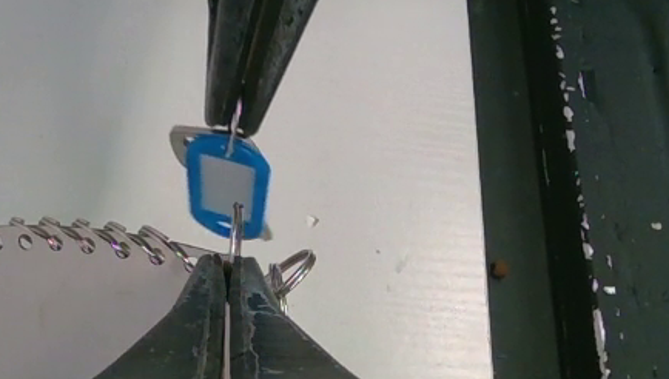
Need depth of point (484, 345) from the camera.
0.260m
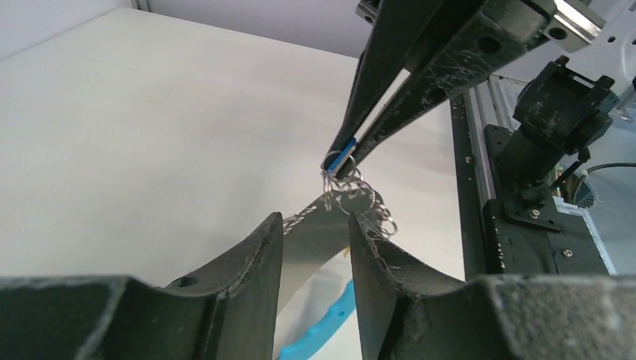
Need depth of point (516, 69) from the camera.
0.650m
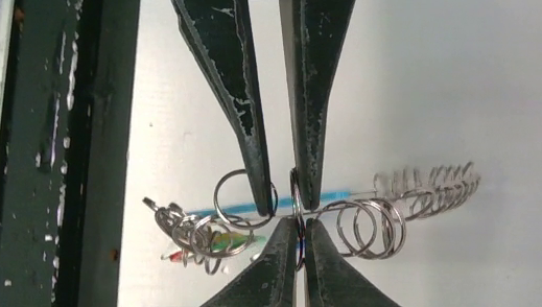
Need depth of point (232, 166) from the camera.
0.311m
